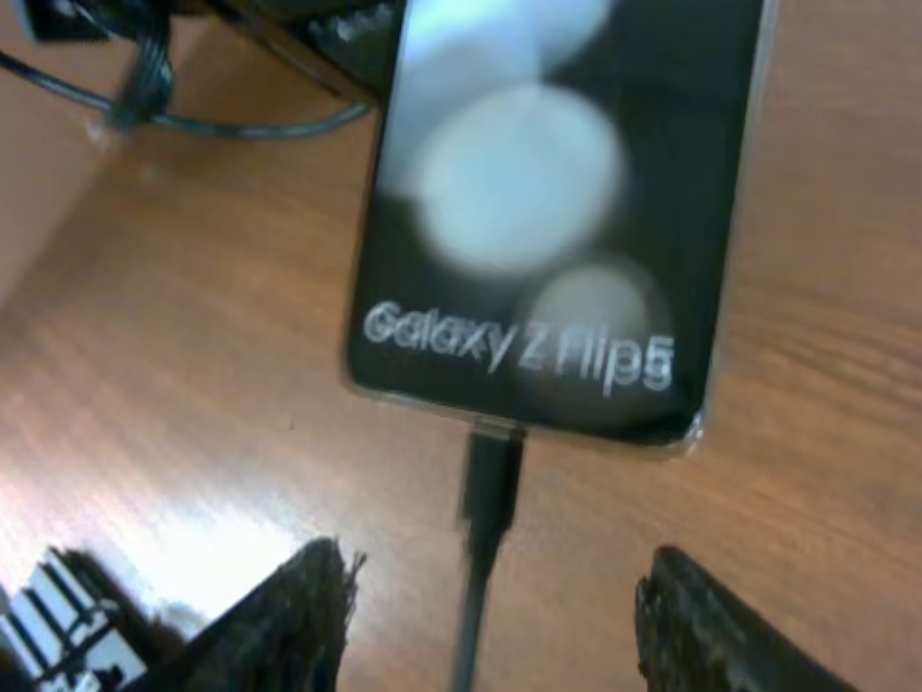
vertical distance from gripper axis to the phone (tool frame) (meters)?

Up by 0.044 meters.

The phone: how far in front of the fingers, along the direction the hand points (meters)?

0.031 meters.

From the jaws, how far left or right is the phone (meters)?

Right by 0.008 meters.

